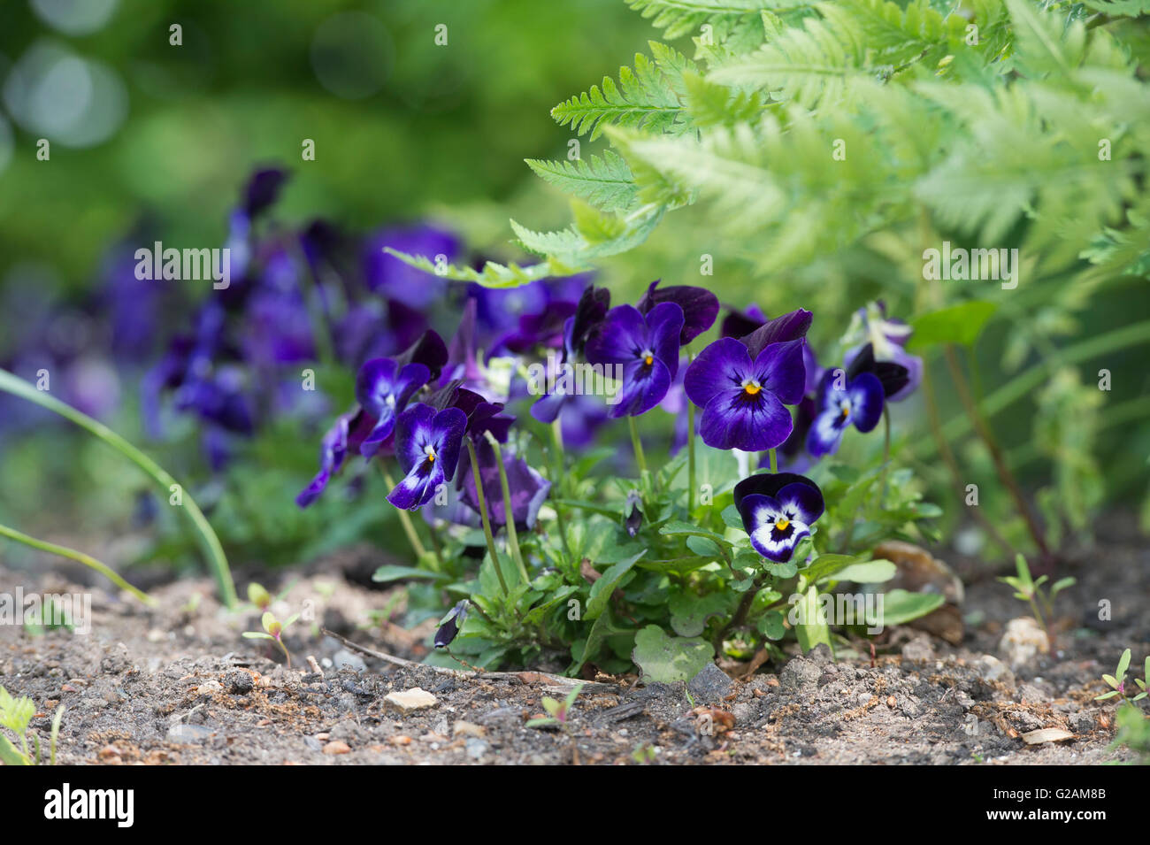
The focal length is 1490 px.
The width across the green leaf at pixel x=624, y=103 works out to 17 millimetres.
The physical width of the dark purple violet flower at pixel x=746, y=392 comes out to 35 millimetres.
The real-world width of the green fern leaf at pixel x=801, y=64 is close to 22 millimetres.
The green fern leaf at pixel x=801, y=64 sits 404 millimetres from the camera.
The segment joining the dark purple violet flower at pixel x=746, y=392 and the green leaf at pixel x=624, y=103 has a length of 95 millimetres.
